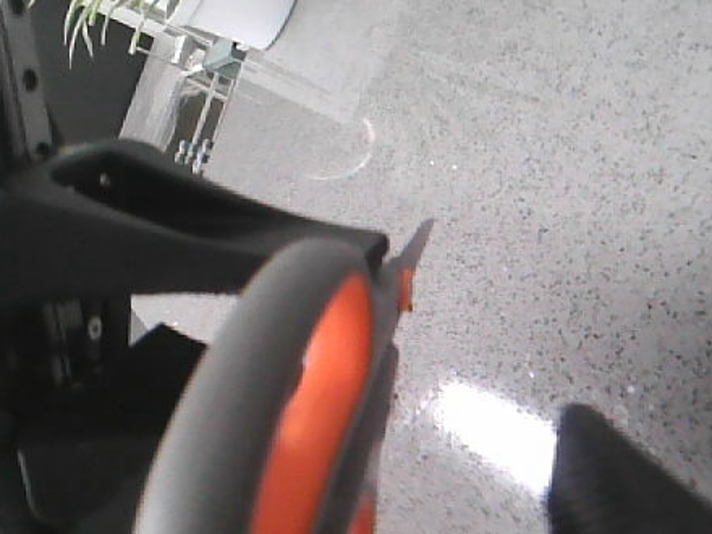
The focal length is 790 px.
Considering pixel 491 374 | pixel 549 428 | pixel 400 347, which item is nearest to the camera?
pixel 549 428

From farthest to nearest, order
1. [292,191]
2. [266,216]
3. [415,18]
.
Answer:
[292,191] → [415,18] → [266,216]

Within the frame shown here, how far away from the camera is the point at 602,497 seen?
89 millimetres

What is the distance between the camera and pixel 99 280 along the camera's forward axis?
0.17m

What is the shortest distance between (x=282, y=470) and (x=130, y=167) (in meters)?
0.12

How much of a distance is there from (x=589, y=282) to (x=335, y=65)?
52.5cm

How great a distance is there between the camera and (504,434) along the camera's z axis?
384mm

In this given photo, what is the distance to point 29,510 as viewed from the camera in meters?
0.20

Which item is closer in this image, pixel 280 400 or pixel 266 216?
pixel 280 400

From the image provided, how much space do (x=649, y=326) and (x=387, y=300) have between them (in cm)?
23.4

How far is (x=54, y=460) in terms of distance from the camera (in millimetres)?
185

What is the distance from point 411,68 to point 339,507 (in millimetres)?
585

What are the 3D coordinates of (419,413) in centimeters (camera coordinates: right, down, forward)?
(3.7, 8.4, 45.6)

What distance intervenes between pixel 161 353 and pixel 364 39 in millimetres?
621

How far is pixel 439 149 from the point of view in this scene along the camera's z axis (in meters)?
0.55

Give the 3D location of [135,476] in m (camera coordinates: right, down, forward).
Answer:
(-0.050, 0.048, 0.185)

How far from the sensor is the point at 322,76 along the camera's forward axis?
852 millimetres

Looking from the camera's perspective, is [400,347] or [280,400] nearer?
[280,400]

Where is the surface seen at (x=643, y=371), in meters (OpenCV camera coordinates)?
(0.117, 0.042, 0.320)

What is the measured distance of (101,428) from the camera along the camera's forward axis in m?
0.18

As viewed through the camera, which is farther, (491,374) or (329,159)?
(329,159)

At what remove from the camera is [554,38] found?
46.3cm
